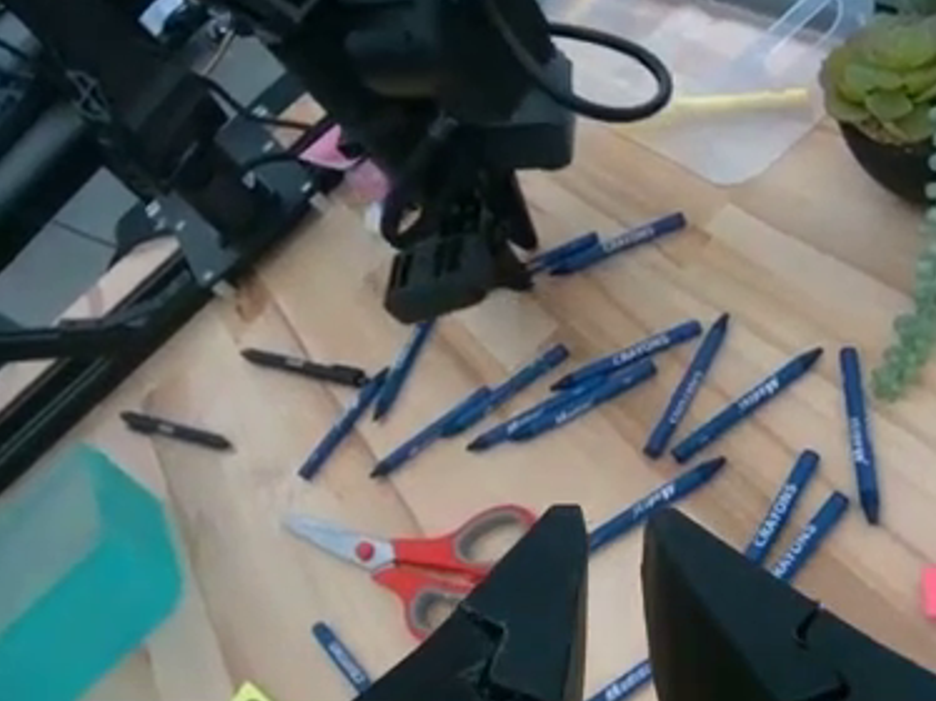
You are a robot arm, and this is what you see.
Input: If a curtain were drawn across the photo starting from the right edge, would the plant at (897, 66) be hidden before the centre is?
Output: yes
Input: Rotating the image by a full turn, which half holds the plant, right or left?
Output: right
